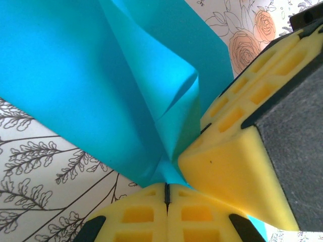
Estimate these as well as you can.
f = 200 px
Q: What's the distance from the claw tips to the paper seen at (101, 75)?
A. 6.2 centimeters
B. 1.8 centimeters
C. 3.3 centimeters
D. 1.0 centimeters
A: A
